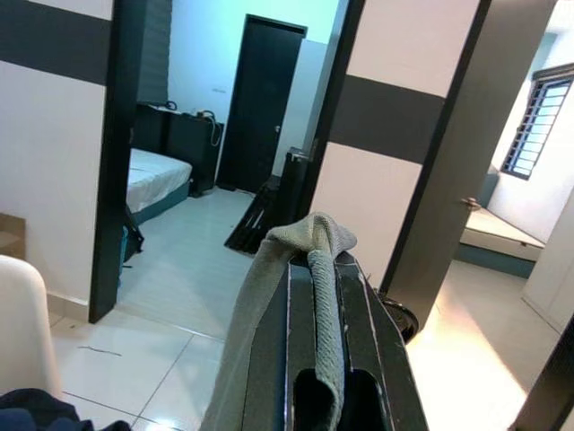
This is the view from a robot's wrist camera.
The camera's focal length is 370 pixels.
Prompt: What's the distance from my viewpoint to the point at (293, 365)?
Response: 6.4cm

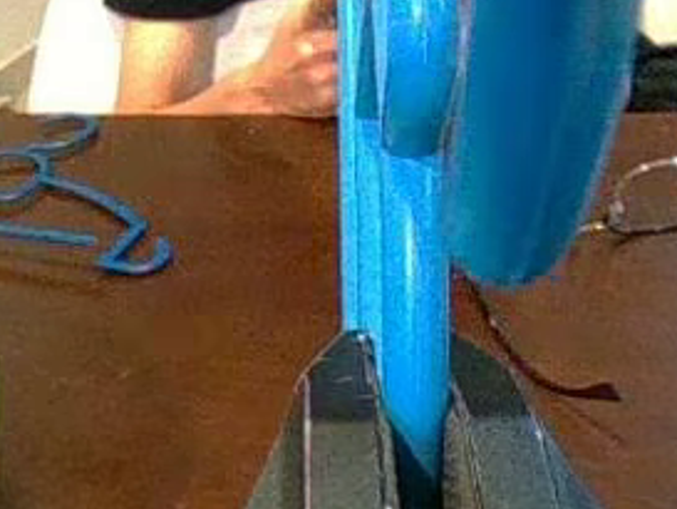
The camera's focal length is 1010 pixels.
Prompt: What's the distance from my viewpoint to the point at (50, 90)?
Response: 88.9cm

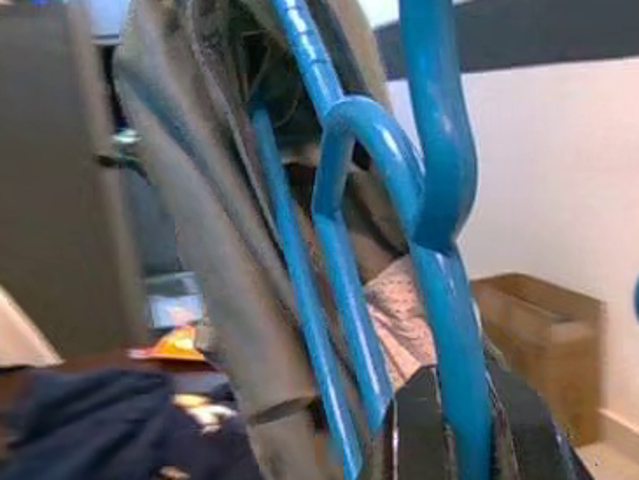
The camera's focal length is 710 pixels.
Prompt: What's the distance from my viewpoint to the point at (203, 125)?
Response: 17.8cm

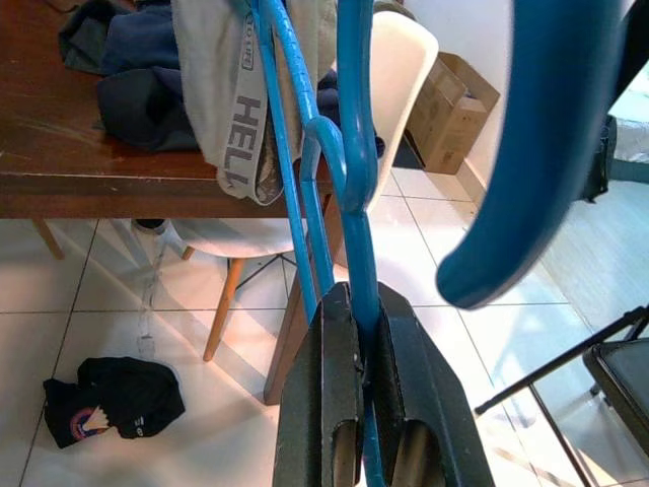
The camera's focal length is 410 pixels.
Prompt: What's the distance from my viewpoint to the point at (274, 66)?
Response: 20.5cm

